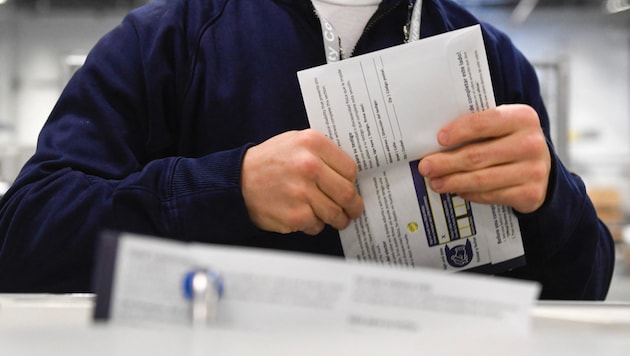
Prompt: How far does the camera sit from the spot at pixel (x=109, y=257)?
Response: 490 mm.

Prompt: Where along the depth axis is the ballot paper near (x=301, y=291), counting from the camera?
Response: 503 mm.

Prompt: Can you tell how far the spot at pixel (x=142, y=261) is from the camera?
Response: 493 mm.

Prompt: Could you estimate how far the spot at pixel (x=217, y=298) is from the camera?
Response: 500 mm.

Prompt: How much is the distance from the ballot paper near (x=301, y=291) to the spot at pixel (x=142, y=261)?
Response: 85 mm.

